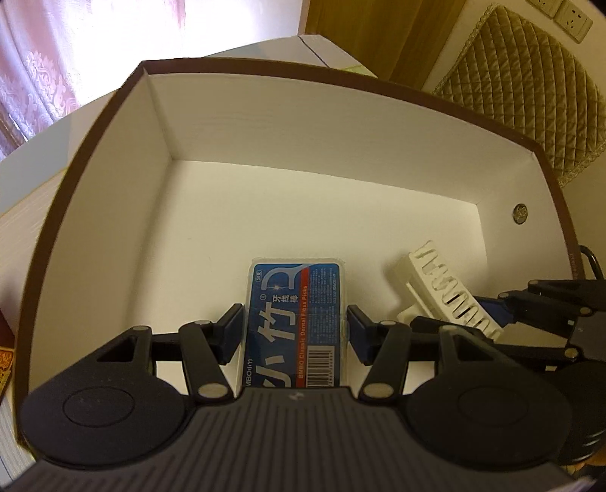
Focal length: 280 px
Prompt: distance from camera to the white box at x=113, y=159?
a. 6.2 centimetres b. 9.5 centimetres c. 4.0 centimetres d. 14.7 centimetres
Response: d

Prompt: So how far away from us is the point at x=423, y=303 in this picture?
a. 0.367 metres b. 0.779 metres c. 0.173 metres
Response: c

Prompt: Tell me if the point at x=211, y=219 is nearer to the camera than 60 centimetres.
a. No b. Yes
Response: b

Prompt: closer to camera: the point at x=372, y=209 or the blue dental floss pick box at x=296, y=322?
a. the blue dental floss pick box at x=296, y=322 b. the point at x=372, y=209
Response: a

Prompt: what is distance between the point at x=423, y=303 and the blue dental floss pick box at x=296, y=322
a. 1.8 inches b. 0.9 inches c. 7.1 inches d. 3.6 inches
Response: d

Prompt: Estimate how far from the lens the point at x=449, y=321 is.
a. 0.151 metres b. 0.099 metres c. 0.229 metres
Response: a

